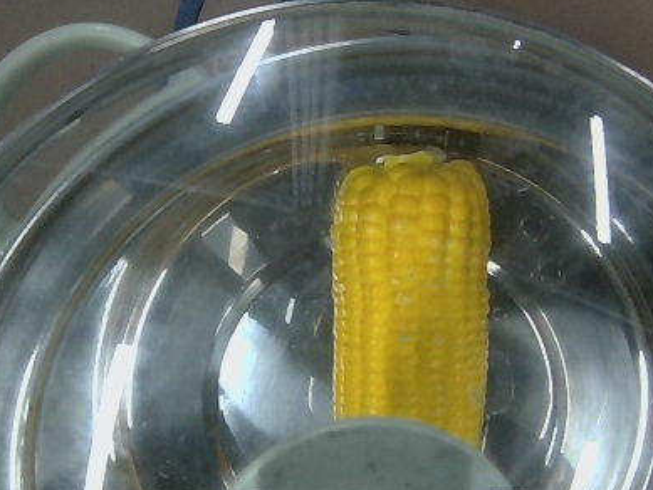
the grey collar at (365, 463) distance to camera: 15.4 cm
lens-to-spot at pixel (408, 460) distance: 15.6 cm
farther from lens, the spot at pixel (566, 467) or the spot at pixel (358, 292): The spot at pixel (566, 467)
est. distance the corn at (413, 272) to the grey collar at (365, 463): 8.3 cm
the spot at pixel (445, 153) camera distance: 22.4 cm
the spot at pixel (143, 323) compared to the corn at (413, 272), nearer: The corn at (413, 272)
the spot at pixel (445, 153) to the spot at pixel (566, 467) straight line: 13.3 cm
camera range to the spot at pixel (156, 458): 27.8 cm
